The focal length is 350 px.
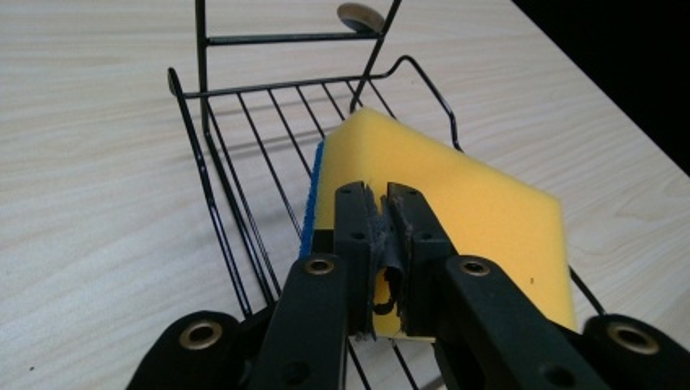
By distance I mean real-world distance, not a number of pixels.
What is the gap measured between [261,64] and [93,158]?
13.0cm

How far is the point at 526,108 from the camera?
0.335 metres

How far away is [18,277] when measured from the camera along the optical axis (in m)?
0.150

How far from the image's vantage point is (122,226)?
0.567 feet

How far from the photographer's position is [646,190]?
12.74 inches

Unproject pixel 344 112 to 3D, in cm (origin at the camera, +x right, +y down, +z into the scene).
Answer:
(0.1, -6.0, 26.0)

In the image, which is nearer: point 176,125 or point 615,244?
point 176,125

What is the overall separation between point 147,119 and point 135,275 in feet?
0.316

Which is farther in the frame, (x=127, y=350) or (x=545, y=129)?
(x=545, y=129)

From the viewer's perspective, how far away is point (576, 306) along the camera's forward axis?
0.740 ft

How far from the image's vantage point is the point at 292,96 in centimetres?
25.3

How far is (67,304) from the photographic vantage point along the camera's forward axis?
0.150 m

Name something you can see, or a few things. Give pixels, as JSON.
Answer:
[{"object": "sponge", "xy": [471, 187]}]

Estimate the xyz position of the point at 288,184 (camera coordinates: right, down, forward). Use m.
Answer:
(-0.033, -0.006, 0.214)

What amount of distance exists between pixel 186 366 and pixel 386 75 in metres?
0.235

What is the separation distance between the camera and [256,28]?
0.282 m

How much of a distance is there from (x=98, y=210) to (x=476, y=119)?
277mm

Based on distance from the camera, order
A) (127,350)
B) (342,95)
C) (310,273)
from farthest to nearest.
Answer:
(342,95) > (127,350) > (310,273)
